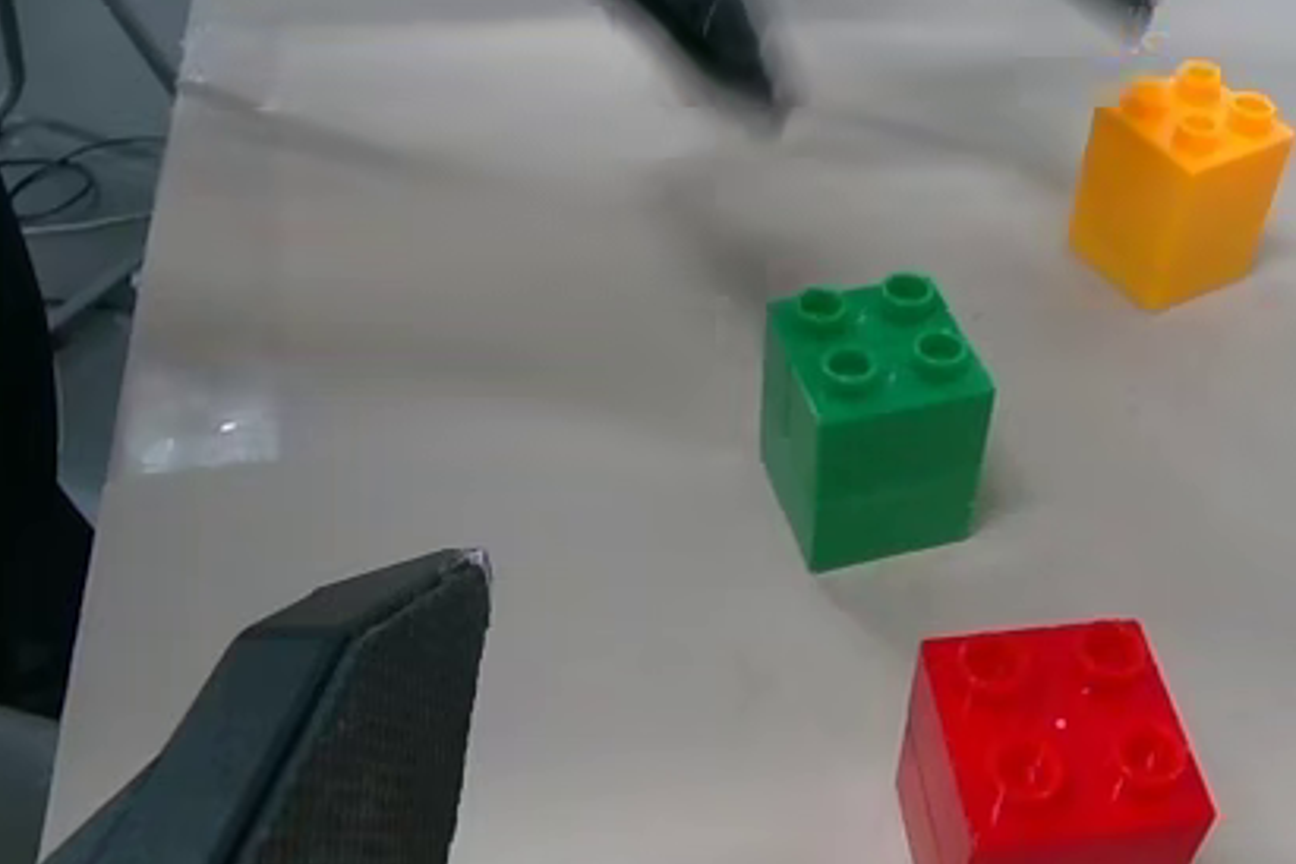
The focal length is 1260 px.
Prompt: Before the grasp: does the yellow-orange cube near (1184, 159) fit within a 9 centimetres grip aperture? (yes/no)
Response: yes

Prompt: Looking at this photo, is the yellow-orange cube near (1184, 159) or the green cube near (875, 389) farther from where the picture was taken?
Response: Probably the yellow-orange cube.

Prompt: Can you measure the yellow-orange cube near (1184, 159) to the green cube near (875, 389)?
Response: 9.7 centimetres or so.

